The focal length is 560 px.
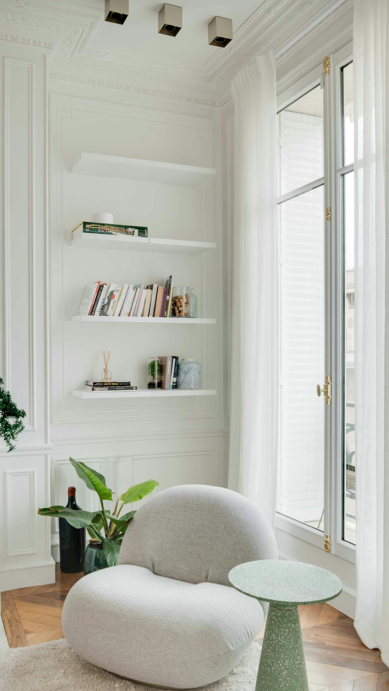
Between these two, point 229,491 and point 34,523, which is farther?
point 34,523

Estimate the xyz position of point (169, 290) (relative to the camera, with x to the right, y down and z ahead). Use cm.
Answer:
(-16, -35, 353)

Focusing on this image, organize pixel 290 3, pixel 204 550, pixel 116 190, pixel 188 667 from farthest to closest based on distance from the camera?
pixel 116 190
pixel 290 3
pixel 204 550
pixel 188 667

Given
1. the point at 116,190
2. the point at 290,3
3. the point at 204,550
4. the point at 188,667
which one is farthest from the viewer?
the point at 116,190

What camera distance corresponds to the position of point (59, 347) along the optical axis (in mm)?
3387

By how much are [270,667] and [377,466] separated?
35.1 inches

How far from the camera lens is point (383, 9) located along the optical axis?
2.30m

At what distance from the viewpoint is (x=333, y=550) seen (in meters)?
2.73

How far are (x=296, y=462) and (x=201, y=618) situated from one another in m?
1.35

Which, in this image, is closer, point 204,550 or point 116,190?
point 204,550

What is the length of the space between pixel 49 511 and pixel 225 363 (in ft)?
5.25

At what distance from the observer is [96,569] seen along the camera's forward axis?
2.87 m

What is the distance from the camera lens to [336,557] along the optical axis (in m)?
2.71

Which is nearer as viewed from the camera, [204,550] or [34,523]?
[204,550]

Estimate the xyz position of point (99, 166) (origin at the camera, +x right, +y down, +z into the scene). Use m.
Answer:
(-0.58, -1.08, 3.39)

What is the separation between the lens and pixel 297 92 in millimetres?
3137

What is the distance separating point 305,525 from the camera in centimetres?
300

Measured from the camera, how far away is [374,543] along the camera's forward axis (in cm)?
232

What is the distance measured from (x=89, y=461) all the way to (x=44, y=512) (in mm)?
638

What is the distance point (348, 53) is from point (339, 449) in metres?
1.92

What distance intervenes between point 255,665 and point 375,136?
2.20 m

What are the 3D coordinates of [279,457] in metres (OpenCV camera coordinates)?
(0.49, 0.65, 3.20)

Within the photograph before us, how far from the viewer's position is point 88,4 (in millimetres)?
2967
